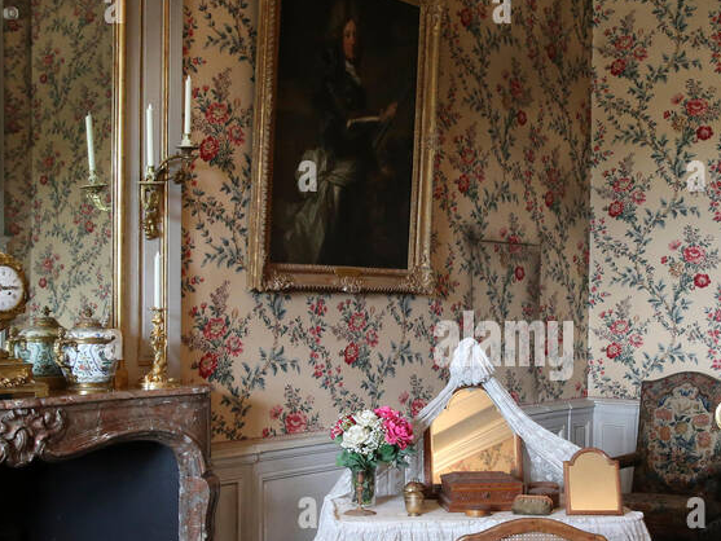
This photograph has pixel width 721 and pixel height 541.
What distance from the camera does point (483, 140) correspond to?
6.52 metres

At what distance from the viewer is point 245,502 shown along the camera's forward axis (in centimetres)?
507

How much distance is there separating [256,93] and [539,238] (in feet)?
7.71

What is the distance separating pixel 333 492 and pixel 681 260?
325 cm

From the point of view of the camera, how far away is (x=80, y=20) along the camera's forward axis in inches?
180

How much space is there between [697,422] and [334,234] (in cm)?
250

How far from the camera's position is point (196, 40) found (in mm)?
4974

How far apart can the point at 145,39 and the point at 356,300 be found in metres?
1.55

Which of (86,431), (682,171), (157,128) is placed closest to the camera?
(86,431)

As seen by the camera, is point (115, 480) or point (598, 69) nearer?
point (115, 480)

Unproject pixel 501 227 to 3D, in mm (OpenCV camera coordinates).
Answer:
(763, -233, 6655)

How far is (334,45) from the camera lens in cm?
551

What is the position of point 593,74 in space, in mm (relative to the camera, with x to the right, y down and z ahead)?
(1413, -1183, 7492)

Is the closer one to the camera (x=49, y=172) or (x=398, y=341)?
(x=49, y=172)

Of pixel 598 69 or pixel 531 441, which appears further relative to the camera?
pixel 598 69

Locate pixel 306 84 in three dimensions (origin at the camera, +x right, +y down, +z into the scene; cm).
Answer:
(-22, -78, 537)

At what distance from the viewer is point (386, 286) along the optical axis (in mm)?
5817

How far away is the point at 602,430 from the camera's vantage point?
732cm

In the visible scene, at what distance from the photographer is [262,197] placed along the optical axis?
513 centimetres

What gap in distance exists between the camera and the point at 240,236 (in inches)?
202

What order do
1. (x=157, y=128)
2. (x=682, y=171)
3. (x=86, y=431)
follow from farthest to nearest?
(x=682, y=171) → (x=157, y=128) → (x=86, y=431)

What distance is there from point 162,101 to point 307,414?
4.83ft

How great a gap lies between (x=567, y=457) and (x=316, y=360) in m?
1.40
